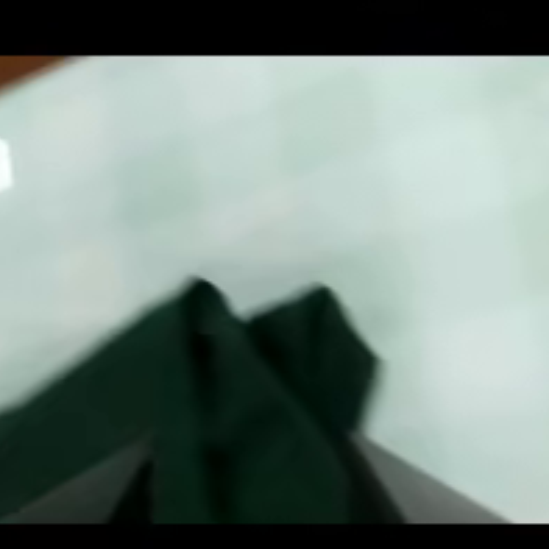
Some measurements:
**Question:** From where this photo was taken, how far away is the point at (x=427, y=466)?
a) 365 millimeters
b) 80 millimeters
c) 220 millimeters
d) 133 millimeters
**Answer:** c) 220 millimeters

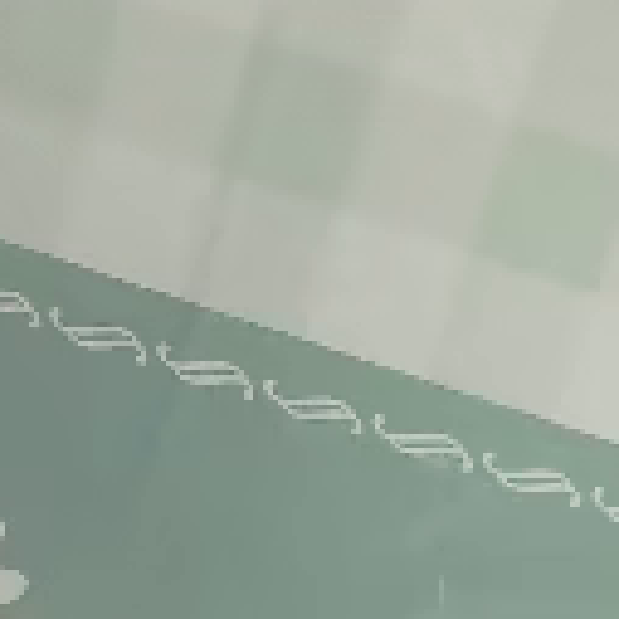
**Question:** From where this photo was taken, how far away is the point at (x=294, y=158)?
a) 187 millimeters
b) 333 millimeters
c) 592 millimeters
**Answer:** b) 333 millimeters

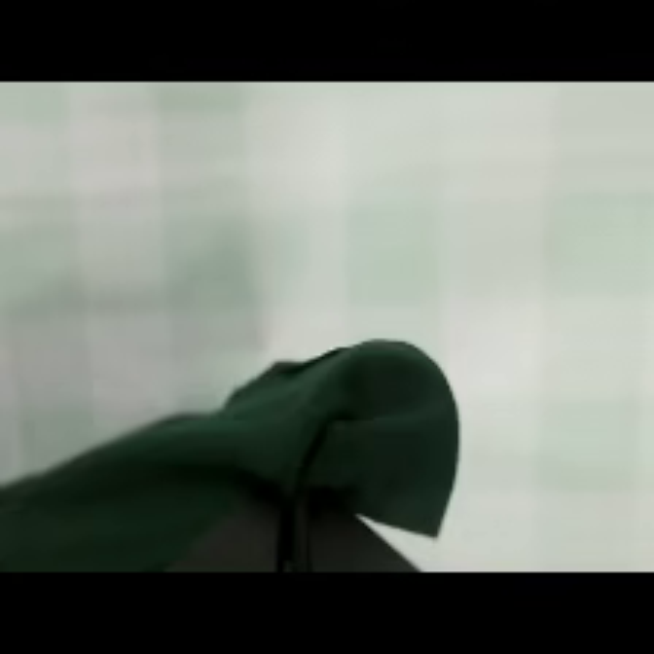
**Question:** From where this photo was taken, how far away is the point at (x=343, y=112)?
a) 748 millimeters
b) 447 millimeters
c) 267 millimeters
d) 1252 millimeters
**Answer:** c) 267 millimeters

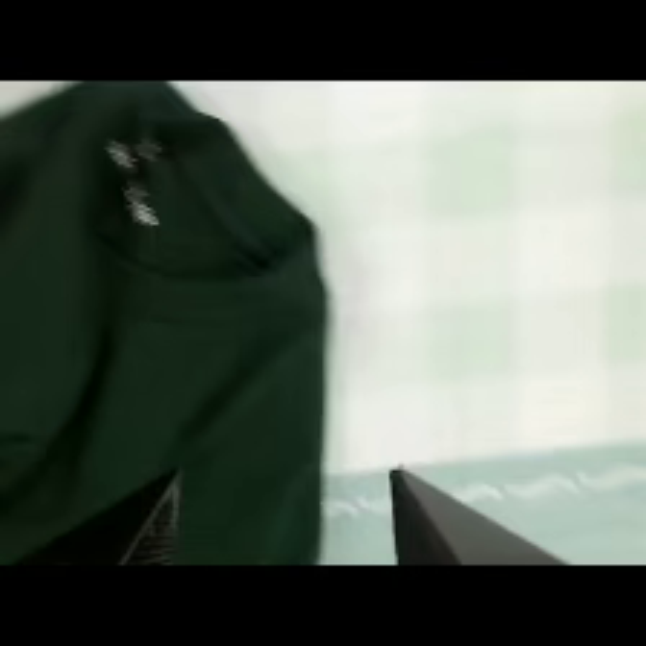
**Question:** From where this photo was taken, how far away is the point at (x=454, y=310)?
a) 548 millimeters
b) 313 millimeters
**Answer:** b) 313 millimeters

